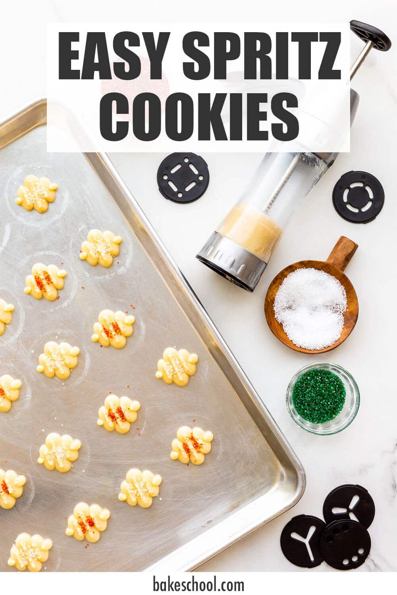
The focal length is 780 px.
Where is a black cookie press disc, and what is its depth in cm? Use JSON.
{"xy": [301, 542], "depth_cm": 81.2}
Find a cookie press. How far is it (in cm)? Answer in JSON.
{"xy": [274, 194], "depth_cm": 79.1}
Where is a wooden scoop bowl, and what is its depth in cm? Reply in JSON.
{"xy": [329, 267], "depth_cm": 80.4}
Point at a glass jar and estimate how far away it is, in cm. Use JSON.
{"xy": [345, 409], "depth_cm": 80.6}
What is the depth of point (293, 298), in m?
0.804
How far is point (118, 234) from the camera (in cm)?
79.9
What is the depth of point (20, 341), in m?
0.797
